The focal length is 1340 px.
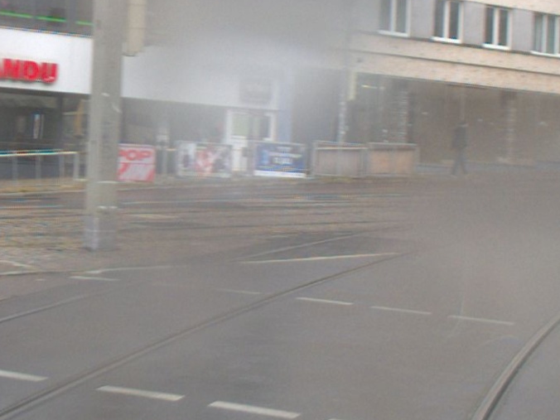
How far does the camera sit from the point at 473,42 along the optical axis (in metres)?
46.1

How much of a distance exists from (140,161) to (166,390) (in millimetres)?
26829

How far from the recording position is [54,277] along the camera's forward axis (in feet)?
43.0

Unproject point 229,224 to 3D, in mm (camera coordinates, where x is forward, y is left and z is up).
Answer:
(19524, 723, -210)

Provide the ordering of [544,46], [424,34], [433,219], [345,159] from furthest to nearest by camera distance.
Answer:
[544,46]
[424,34]
[345,159]
[433,219]

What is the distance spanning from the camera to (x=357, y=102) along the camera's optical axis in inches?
1786

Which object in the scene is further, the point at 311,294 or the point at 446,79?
the point at 446,79

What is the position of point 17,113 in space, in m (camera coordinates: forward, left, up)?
(36.90, 7.31, 2.56)

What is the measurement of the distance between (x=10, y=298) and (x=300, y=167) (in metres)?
26.4

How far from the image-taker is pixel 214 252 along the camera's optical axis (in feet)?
51.7

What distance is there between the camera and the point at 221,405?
7460 millimetres

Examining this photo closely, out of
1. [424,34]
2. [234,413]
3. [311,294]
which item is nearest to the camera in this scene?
[234,413]

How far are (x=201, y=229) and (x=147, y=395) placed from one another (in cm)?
1117

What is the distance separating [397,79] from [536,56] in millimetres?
6118

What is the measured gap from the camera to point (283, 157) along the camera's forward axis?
1474 inches

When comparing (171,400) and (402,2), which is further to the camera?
(402,2)

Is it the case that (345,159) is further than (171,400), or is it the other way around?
(345,159)

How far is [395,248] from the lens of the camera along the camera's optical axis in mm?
16281

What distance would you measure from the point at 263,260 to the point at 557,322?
4435 millimetres

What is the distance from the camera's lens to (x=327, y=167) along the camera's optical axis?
38576mm

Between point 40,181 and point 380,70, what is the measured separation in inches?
576

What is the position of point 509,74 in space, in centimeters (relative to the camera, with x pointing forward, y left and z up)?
(4749, -787, 449)

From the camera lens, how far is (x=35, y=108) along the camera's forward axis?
122 feet
